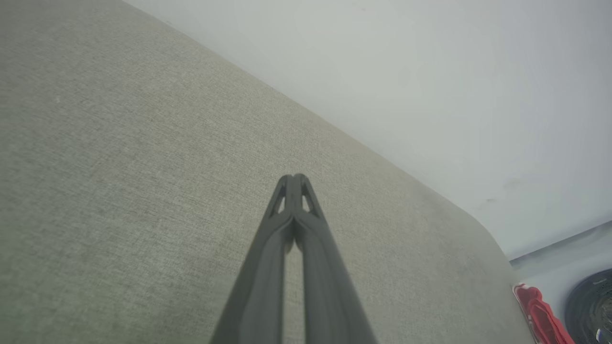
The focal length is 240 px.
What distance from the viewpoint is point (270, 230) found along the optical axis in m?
0.075

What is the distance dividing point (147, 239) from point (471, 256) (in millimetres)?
513

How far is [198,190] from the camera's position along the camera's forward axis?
0.667ft

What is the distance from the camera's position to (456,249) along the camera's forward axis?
40.6 centimetres

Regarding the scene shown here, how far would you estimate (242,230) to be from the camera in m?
0.203

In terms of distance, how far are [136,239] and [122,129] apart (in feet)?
0.336

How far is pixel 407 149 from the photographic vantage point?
70.3 cm

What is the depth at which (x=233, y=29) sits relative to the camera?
531 mm

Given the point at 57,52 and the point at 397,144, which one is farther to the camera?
the point at 397,144

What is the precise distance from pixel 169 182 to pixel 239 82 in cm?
22.7

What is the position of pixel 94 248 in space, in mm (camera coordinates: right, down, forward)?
(-130, 53, 141)

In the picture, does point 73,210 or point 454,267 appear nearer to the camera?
point 73,210

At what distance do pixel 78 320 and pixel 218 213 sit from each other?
0.104 meters

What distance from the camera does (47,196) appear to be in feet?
0.469

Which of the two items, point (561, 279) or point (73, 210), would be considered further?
point (561, 279)

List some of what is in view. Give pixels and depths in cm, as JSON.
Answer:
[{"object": "garment", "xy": [538, 310], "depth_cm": 40.2}]

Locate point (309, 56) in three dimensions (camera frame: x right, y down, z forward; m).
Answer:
(0.011, -0.251, 0.556)

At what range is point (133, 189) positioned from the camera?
0.175 m
